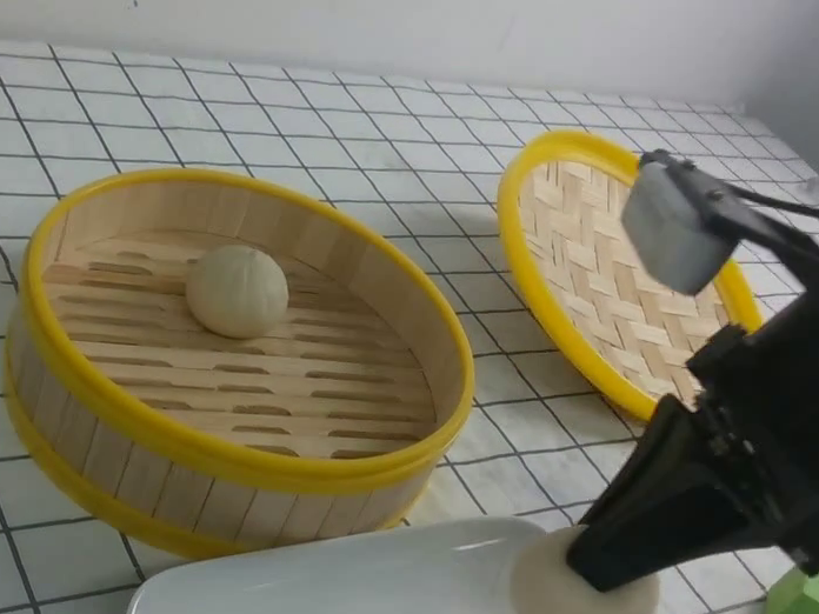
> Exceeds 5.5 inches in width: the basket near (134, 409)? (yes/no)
yes
